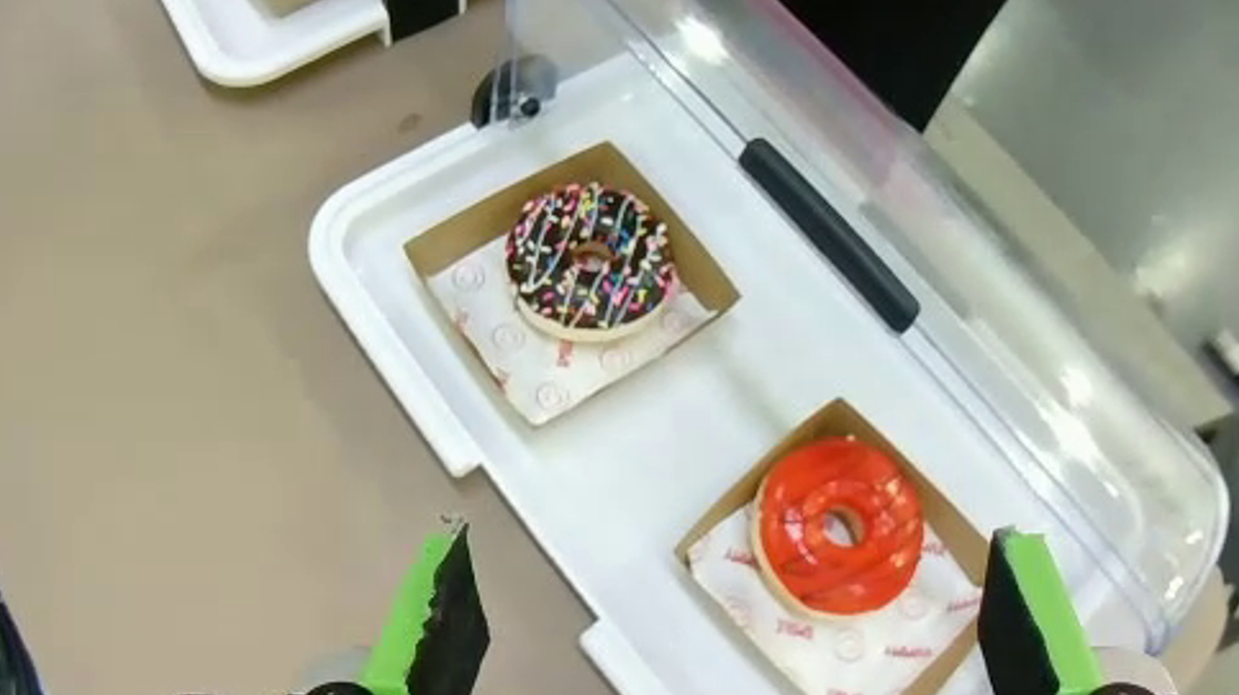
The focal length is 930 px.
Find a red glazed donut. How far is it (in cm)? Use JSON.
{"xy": [845, 483], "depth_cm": 46.7}
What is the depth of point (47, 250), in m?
0.466
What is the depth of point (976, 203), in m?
0.390
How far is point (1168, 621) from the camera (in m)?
0.318
